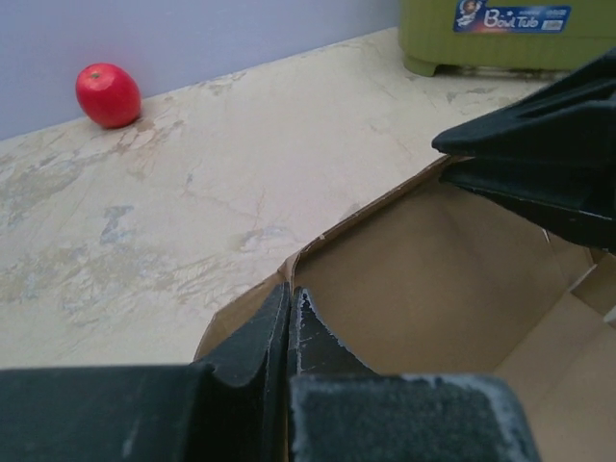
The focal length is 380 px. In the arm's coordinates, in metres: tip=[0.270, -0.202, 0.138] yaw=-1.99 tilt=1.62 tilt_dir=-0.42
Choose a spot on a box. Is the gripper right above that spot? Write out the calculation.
Box: at (435, 281)
Where the gripper would land: (293, 296)
Error right in the picture ~ 0.069 m
Error up in the picture ~ 0.037 m
Picture right, in the arm's axes = (cos(yaw), sin(yaw)) = (cos(-1.99), sin(-1.99)) = (-0.407, -0.913)
Picture up, in the arm's axes = (-sin(yaw), cos(yaw)) = (0.913, -0.407)
Move = error right * picture right + error up * picture up = 0.069 * (-0.407, -0.913) + 0.037 * (0.913, -0.407) = (0.006, -0.078) m
New position = tip + move = (0.270, -0.202) + (0.006, -0.078) = (0.276, -0.280) m
Distance to move = sqrt(0.006**2 + (-0.078)**2) = 0.078 m
Lined up (within 0.02 m)? 0.078 >= 0.02, so no
